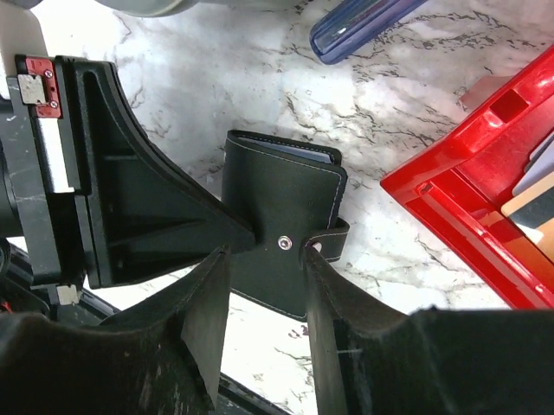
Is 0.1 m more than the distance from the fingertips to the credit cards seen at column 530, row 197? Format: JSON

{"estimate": false}

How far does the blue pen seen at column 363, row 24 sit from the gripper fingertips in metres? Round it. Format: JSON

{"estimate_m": 0.11}

